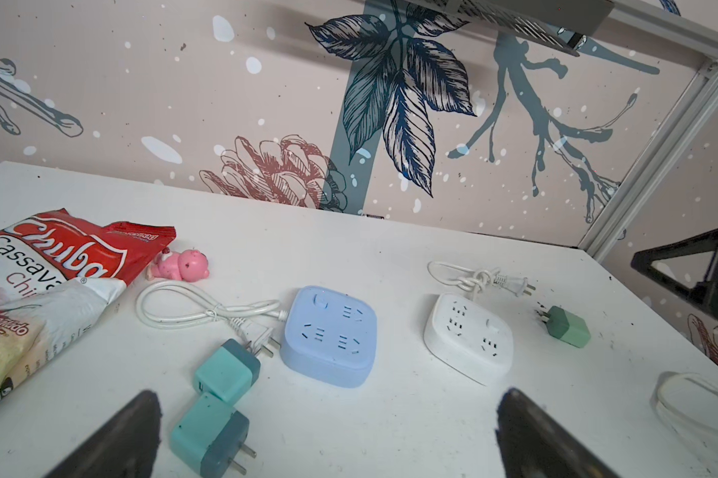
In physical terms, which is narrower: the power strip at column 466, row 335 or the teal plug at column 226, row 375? The teal plug
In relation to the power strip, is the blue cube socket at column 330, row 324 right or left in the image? Left
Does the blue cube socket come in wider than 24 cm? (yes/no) No
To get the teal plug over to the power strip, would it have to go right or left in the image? Right
